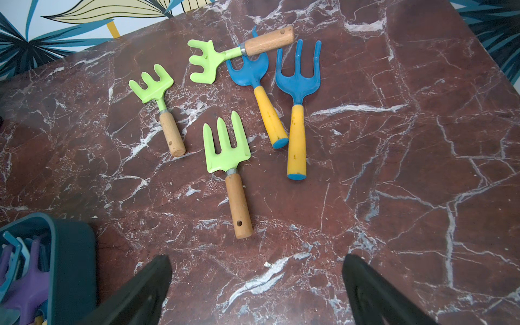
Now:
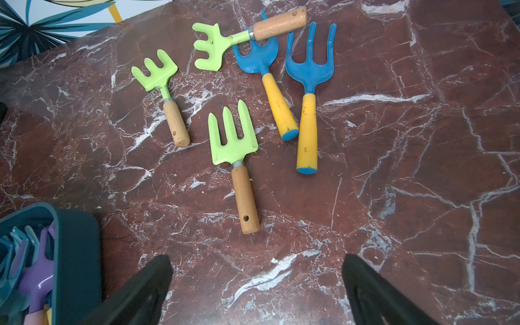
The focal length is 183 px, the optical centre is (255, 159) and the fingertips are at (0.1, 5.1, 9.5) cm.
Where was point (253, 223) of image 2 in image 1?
[247, 228]
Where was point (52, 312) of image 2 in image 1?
[47, 322]
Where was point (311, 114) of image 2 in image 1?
[299, 123]
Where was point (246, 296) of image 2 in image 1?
[240, 300]
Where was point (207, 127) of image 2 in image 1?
[202, 137]
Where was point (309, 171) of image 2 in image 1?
[298, 177]
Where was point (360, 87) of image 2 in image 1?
[345, 98]
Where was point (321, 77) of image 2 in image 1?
[309, 89]
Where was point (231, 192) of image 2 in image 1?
[225, 199]
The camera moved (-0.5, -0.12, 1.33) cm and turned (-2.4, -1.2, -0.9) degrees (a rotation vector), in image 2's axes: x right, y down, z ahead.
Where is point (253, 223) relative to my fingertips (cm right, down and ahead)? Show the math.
Match in image 1: (247, 228)
Lens distortion: small
Corrected for the turn = (247, 228) rotated by (2.4, 1.2, 0.9) degrees = (250, 219)
Shift in y = 219 − 223 = -4 px, too small to triangulate
Depth ≈ 21.9 cm
Right of the camera ≈ -0.2 cm
Down from the camera ≈ 7.1 cm
Offset = (right, down, depth) − fingertips = (-0.2, 7.1, 21.9) − (0.1, 5.1, 9.5) = (-0.3, 2.0, 12.4) cm
Between the fingers? no
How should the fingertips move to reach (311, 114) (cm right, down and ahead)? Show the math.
Match in image 1: (299, 123)
Lens distortion: small
Corrected for the turn = (299, 123) rotated by (2.4, 1.2, 0.9) degrees = (304, 115)
Shift in x = 304 − 311 = -7 px, too small to triangulate
Depth ≈ 24.4 cm
Right of the camera ≈ 7.5 cm
Down from the camera ≈ -5.7 cm
Offset = (right, down, depth) − fingertips = (7.5, -5.7, 24.4) − (0.1, 5.1, 9.5) = (7.4, -10.8, 14.9) cm
Between the fingers? no
